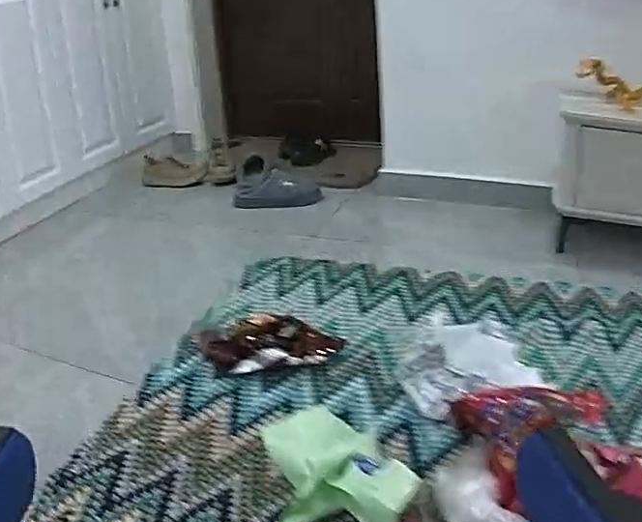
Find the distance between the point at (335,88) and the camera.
2598mm
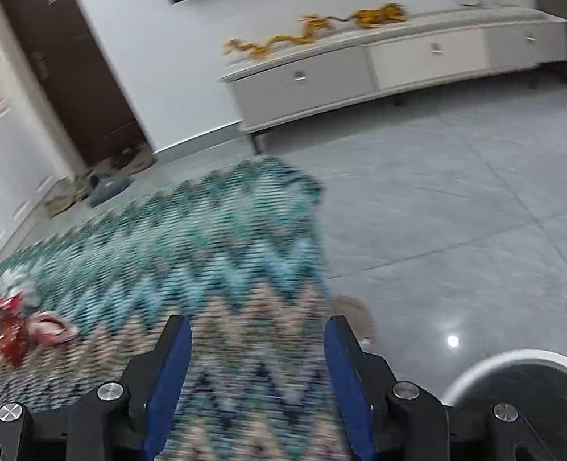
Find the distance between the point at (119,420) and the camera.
67mm
